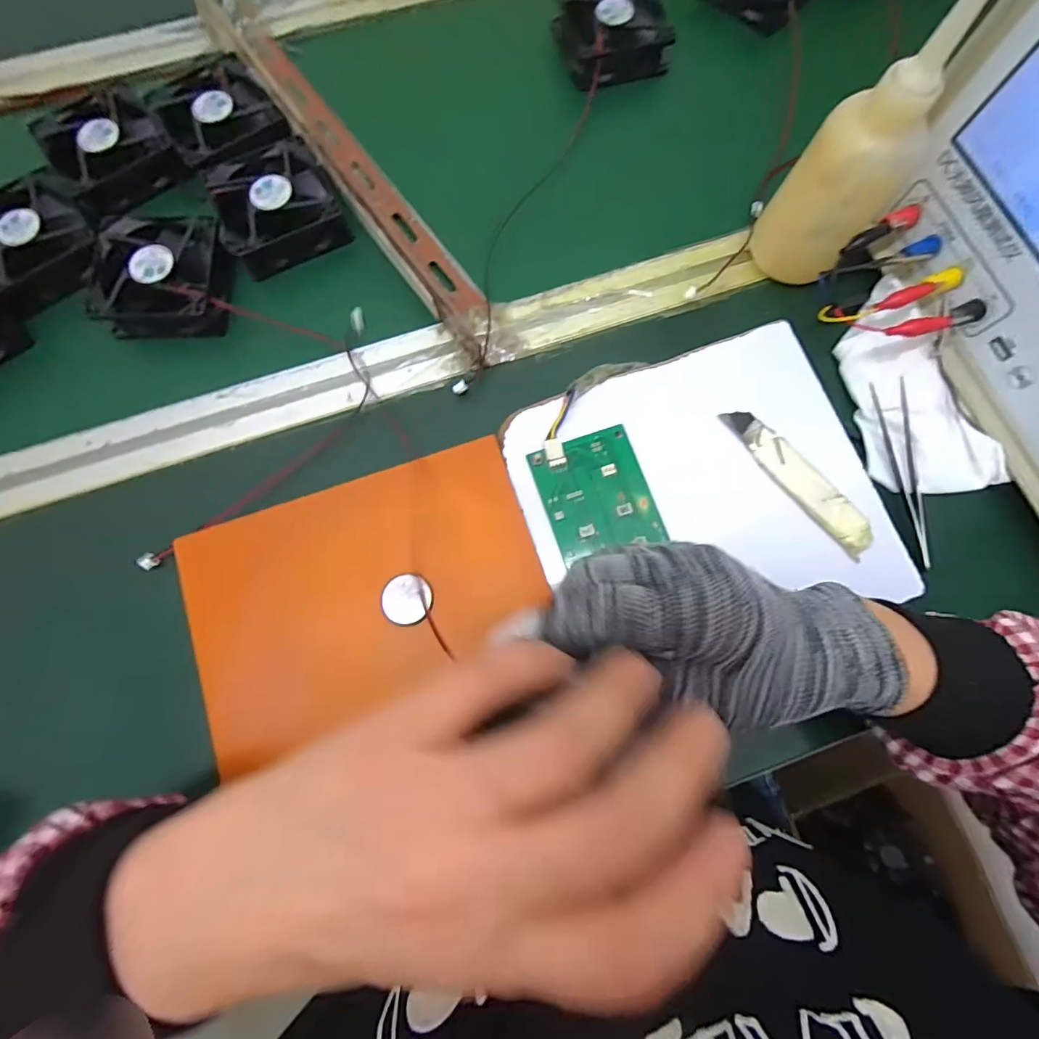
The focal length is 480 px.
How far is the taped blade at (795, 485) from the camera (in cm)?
29.4
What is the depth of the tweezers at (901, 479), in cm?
30.2
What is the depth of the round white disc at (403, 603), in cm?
27.4
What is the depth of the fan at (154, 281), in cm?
33.4
